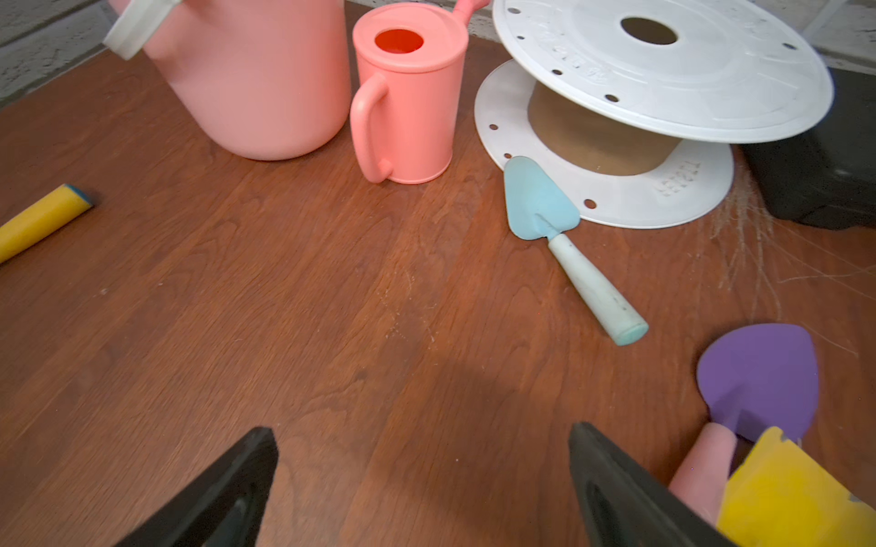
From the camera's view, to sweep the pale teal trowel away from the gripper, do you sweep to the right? Yes
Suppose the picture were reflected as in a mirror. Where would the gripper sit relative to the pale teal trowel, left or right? Right
